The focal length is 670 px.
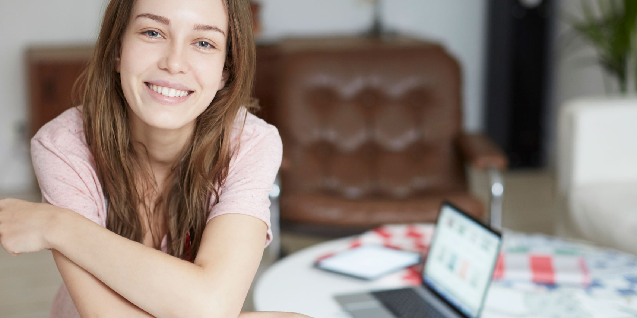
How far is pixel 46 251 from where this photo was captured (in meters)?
2.81

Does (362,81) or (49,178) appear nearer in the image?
(49,178)

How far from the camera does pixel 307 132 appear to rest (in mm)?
2614

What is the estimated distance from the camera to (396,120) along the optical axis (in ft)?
8.81

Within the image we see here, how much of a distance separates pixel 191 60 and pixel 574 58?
11.1ft

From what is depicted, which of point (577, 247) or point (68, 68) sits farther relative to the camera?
point (68, 68)

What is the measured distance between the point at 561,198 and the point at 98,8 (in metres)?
2.63

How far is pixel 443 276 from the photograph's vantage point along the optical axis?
132 centimetres

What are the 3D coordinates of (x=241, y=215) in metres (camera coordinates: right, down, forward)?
(-0.12, 0.09, 1.02)

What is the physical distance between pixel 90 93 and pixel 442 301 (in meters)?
0.75

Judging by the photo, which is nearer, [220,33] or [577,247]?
[220,33]

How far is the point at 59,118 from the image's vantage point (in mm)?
1120

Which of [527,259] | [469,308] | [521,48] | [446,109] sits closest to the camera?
[469,308]

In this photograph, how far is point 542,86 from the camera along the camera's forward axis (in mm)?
3951

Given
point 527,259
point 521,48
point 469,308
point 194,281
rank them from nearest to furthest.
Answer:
point 194,281 → point 469,308 → point 527,259 → point 521,48

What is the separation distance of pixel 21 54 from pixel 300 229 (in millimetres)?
2183

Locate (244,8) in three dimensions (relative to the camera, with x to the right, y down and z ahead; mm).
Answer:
(-118, -239, 1060)

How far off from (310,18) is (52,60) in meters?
1.44

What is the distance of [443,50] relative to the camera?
9.12 ft

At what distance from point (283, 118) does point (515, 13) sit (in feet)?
6.30

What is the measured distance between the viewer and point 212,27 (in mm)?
1011

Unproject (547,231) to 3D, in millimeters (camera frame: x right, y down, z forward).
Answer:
(1064, 335, 3116)

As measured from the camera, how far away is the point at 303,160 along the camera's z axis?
8.54 ft
